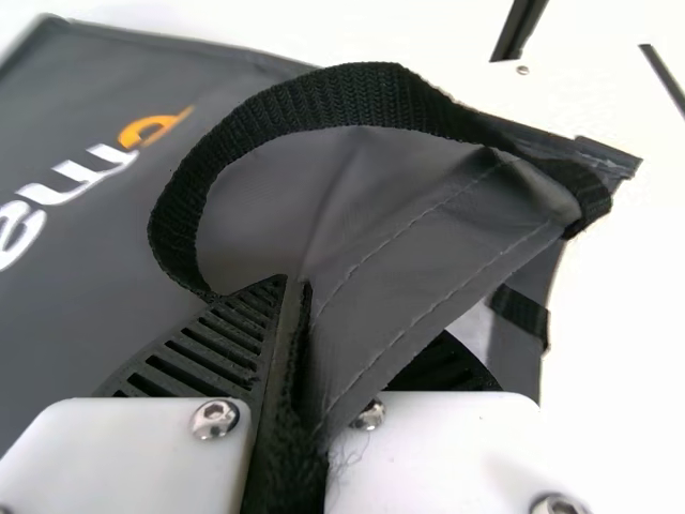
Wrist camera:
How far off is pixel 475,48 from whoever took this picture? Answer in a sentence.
Looking through the camera, pixel 475,48 is about 0.476 m away.

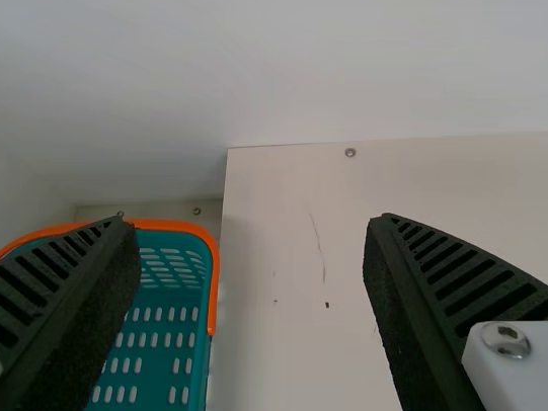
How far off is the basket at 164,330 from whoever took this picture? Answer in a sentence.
Looking through the camera, the basket at 164,330 is about 0.606 m away.

